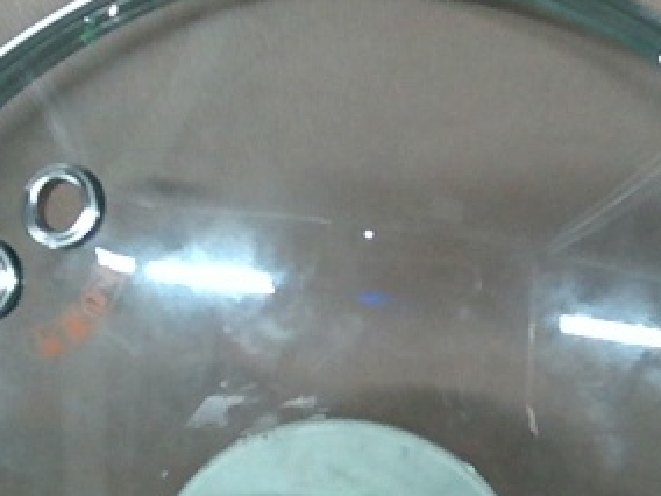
Find the distance between point (299, 301) and point (75, 133). In inches, please. Roughly is fine.
Answer: 2 in
Quick one: depth of point (233, 485)?
A) 20 in
B) 3 in
C) 6 in
D) 11 in
Answer: C
is point (357, 3) further away than 3.2 in from cam
A) Yes
B) No
Answer: A
Looking at this photo, what's the depth of point (182, 199)?
A) 8 in
B) 5 in
Answer: A
Let me know the depth of point (299, 301).
A) 8 in
B) 4 in
Answer: A
What is the depth value of point (601, 189)?
A) 7 in
B) 4 in
Answer: A
what is distance of point (75, 133) to the camera
A) 13 in
B) 8 in
Answer: B
Estimate the distance between the camera and point (266, 54).
A) 8 in
B) 13 in
Answer: A
